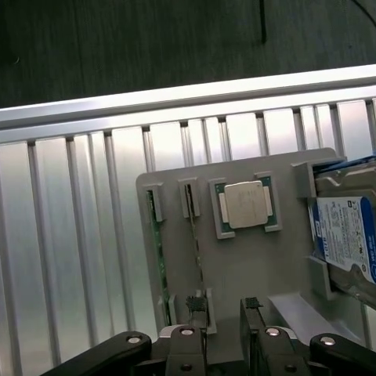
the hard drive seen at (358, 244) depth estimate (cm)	21.0
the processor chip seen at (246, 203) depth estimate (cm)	29.5
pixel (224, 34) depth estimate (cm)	118.3
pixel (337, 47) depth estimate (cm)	117.6
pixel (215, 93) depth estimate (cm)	32.3
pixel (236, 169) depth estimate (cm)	31.2
